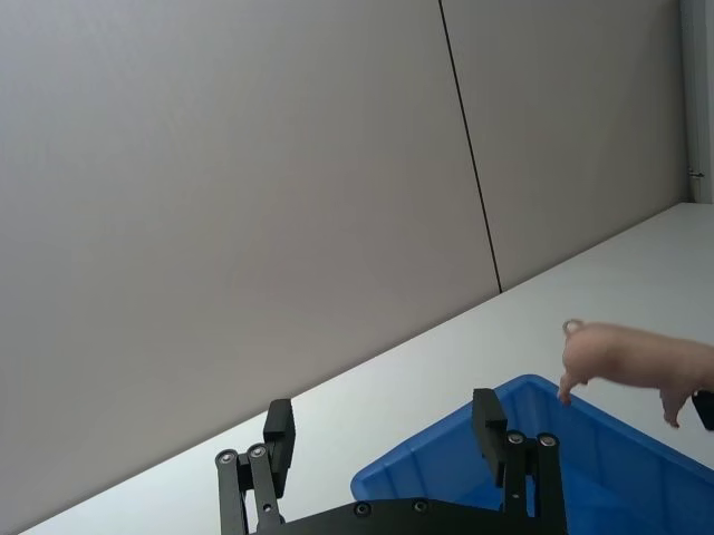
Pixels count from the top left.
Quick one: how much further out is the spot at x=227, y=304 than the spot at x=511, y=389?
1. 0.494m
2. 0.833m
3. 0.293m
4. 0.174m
4
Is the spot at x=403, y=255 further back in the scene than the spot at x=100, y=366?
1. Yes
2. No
1
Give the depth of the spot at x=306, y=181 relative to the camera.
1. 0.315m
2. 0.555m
2
